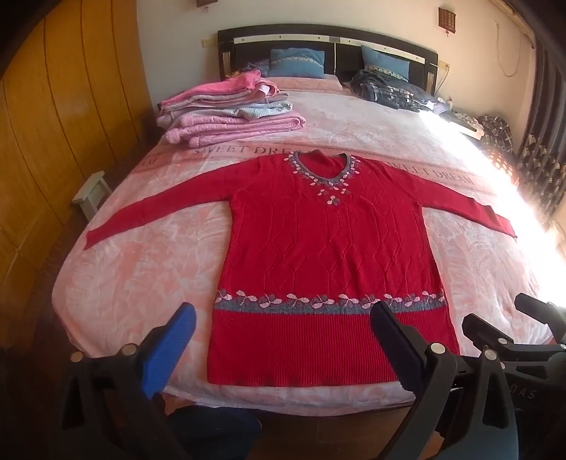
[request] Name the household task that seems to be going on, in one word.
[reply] Folding
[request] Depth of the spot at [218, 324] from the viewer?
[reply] Approx. 287 mm
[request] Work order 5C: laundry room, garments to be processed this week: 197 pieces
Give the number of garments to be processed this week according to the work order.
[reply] 197 pieces
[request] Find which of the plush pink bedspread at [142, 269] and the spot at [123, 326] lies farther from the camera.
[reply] The plush pink bedspread at [142, 269]
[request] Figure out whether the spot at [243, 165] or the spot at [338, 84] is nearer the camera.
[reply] The spot at [243, 165]
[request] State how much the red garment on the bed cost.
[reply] The photo doesn't show what the red garment cost, so I can't tell.
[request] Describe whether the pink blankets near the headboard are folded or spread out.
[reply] They are folded and stacked in a pile.
